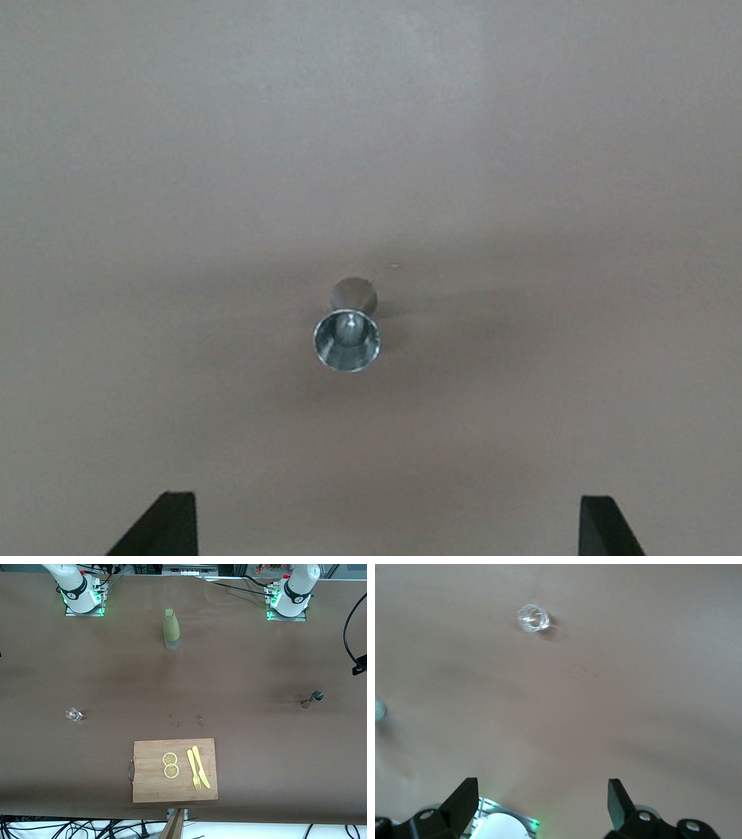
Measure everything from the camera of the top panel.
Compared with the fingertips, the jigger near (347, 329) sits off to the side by 6.2 cm left.
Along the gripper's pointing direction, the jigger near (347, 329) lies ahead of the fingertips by 37.9 cm.
